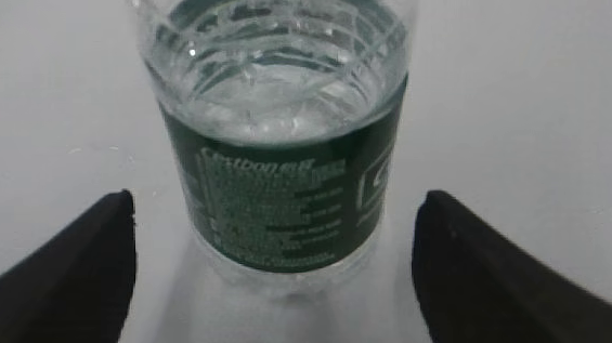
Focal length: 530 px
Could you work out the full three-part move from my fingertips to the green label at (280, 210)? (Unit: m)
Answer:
right 0.002m, up 0.003m, back 0.004m
